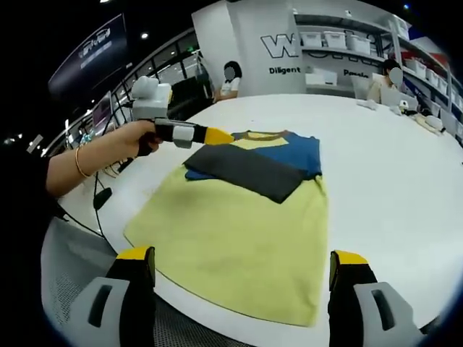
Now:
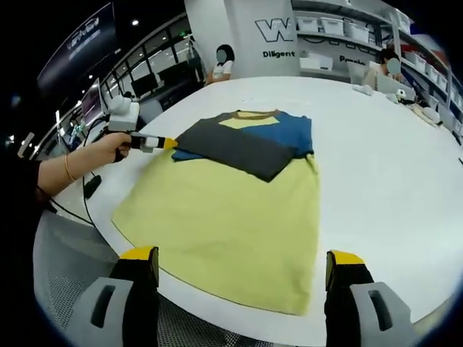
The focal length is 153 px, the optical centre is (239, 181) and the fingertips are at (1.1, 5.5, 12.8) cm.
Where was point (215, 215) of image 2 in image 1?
[228, 233]
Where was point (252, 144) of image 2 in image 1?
[264, 166]
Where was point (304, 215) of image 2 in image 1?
[314, 235]
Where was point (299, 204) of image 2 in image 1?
[308, 224]
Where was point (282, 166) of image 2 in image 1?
[293, 188]
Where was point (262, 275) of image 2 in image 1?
[272, 290]
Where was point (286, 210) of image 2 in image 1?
[296, 230]
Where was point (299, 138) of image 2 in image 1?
[308, 160]
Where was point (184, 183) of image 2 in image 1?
[198, 203]
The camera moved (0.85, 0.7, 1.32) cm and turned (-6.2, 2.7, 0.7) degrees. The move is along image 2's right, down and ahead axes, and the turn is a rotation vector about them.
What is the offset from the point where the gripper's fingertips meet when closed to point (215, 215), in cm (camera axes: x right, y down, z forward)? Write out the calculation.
Match in image 1: (228, 233)
Lens distortion: small
Corrected for the turn = (228, 233) rotated by (6.2, -2.7, -0.7) degrees = (222, 215)
Shift in x = 222 - 215 = 7 px, too small to triangulate
Estimated depth: about 20.7 cm
Right of the camera: about -3.4 cm
Down from the camera: about 4.7 cm
Offset = (right, down, depth) - fingertips = (-3.4, 4.7, 20.7) - (1.1, 5.5, 12.8) = (-4.5, -0.8, 7.9) cm
Between the fingers? no
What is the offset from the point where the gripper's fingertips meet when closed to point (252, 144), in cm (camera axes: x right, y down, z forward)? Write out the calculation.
Match in image 1: (264, 166)
Lens distortion: small
Corrected for the turn = (264, 166) rotated by (6.2, -2.7, -0.7) degrees = (257, 149)
Shift in x = 257 - 252 = 5 px, too small to triangulate
Estimated depth: about 29.6 cm
Right of the camera = (x - centre x) * depth / focal length = (252 - 239) * 29.6 / 153 = 2.5 cm
Down from the camera = (y - centre y) * depth / focal length = (144 - 181) * 29.6 / 153 = -7.2 cm
Offset = (right, down, depth) - fingertips = (2.5, -7.2, 29.6) - (1.1, 5.5, 12.8) = (1.4, -12.7, 16.8) cm
Between the fingers? no
